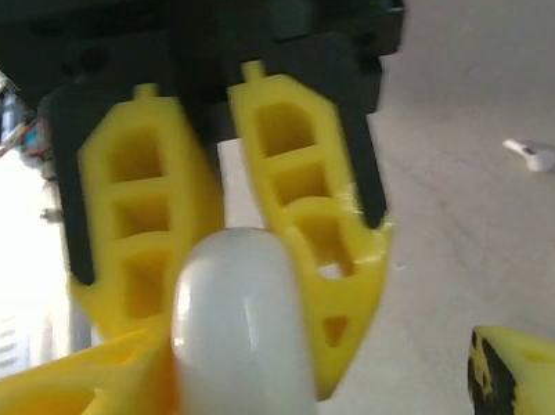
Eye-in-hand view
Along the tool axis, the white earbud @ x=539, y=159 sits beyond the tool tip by 8.9 in.
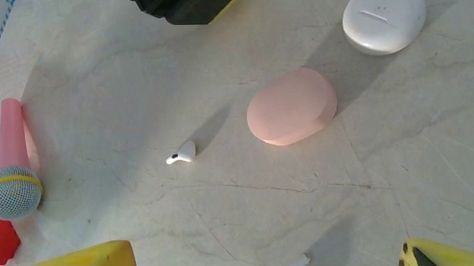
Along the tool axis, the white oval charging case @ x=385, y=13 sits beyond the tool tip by 5.9 in.
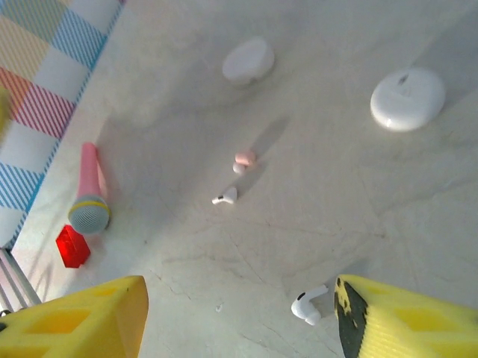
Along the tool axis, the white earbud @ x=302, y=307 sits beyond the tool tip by 3.5 in.
